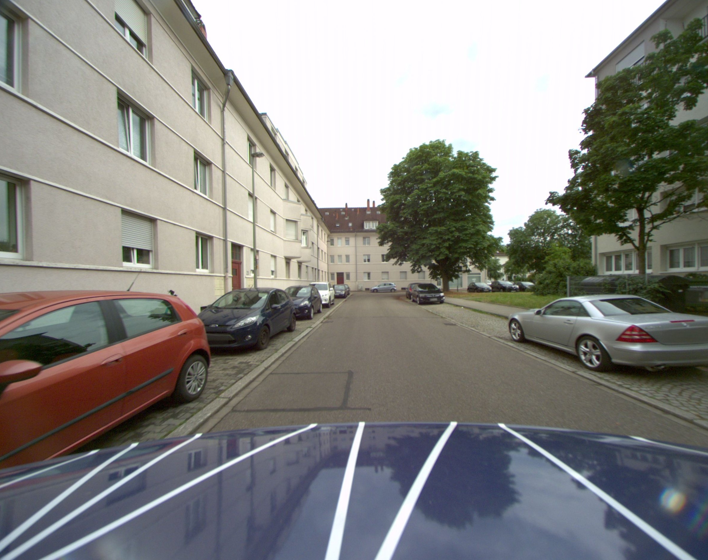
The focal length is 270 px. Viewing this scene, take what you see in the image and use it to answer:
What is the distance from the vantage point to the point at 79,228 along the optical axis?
614cm

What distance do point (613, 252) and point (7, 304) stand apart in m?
25.3

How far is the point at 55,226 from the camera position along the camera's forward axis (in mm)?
5668

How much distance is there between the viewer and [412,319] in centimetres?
1234

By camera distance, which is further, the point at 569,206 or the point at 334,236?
the point at 334,236

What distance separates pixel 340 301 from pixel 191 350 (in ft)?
67.7

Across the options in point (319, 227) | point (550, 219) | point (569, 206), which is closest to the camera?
point (569, 206)

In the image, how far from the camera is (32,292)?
526cm

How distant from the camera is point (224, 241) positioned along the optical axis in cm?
1215

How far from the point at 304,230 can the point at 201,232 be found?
15.1 m

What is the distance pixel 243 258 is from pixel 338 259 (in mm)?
33541

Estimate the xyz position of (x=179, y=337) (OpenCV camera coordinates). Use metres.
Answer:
(-2.22, 0.73, 3.54)

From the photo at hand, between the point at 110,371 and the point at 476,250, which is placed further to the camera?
the point at 476,250

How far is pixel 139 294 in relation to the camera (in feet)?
25.1

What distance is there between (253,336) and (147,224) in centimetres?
521

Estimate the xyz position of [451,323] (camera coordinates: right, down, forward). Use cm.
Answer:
(418, 184, 1133)

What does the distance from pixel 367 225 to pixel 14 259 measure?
158ft

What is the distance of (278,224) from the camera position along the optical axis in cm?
1957

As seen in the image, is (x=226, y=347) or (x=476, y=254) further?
(x=476, y=254)

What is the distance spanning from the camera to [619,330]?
4263mm

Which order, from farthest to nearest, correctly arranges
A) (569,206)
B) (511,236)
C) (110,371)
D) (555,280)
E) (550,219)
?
(511,236) > (550,219) > (555,280) > (569,206) > (110,371)

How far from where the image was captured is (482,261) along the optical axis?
90.1 feet

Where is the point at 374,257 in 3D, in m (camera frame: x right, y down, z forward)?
(3.60, -3.90, 47.07)
